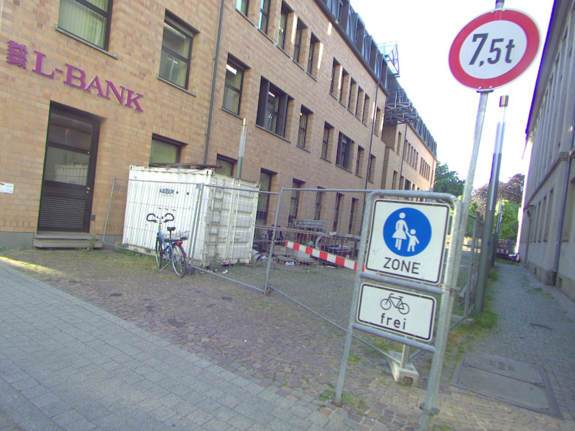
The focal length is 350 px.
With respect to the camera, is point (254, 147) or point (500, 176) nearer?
point (500, 176)

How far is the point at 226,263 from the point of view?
9378mm

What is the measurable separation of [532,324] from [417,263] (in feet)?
21.7

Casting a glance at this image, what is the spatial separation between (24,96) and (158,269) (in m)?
4.93

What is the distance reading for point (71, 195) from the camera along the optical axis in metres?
9.29

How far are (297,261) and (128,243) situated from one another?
5281mm

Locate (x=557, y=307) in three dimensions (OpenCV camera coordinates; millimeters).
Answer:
(7427, 2464, 10178)

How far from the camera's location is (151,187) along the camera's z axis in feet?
30.7

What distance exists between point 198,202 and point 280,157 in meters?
9.82

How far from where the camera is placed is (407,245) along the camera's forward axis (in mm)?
2838

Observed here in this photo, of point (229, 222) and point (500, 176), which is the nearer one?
point (500, 176)

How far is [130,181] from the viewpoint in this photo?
31.8 feet

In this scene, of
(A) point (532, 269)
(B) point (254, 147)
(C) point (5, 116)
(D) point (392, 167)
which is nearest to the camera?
(C) point (5, 116)

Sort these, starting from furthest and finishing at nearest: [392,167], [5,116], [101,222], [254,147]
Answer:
1. [392,167]
2. [254,147]
3. [101,222]
4. [5,116]

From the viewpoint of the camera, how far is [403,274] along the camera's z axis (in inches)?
111

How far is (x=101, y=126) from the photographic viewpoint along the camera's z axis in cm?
976

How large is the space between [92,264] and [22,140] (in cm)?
330

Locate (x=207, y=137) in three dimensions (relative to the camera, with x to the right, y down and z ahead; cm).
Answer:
(-291, -272, 1276)

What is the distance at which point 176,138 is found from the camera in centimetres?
1172

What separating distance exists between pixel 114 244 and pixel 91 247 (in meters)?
0.90

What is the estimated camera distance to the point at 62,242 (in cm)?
878

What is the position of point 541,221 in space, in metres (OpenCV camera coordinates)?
(13.33, 0.32, 19.50)

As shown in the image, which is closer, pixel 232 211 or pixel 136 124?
pixel 232 211
